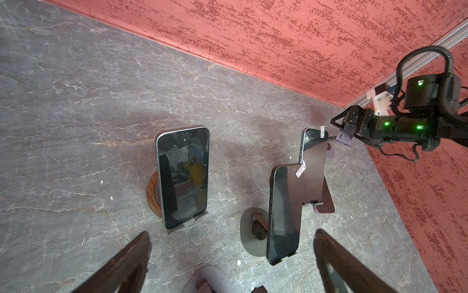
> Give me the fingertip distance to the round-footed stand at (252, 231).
About 25.9 centimetres
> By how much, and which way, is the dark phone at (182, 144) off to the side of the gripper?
6.0 centimetres left
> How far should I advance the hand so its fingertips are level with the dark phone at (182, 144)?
About 12.6 centimetres
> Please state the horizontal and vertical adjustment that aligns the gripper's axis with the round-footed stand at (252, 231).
4.3 centimetres right, then 20.0 centimetres down
